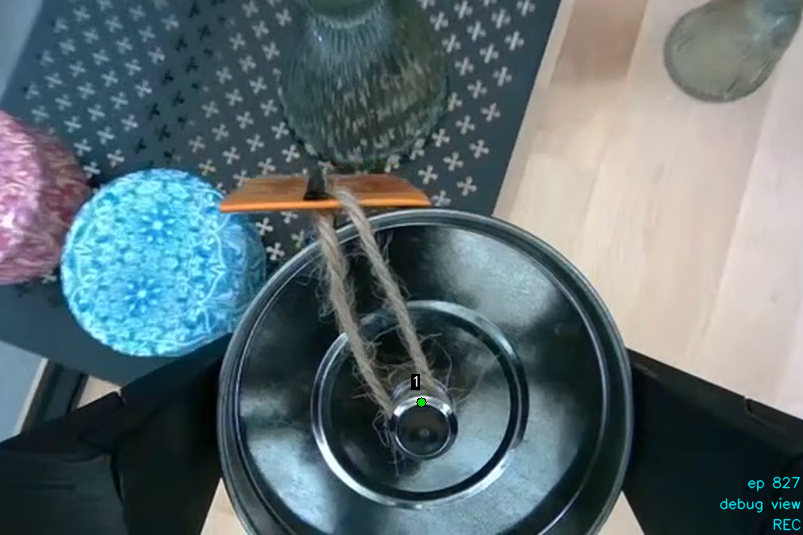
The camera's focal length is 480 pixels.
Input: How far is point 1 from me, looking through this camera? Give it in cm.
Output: 8.3
